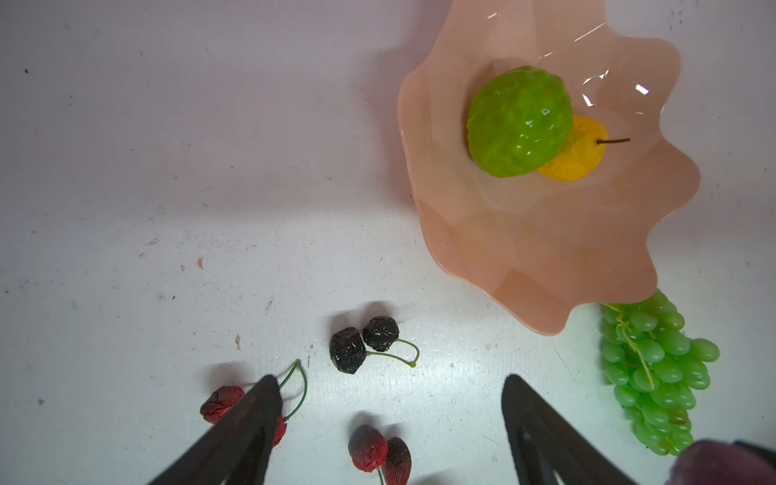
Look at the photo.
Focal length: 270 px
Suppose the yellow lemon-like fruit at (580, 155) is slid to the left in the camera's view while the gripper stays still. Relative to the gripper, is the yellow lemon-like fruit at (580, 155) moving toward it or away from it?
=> toward it
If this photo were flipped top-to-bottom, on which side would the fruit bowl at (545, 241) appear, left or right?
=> right
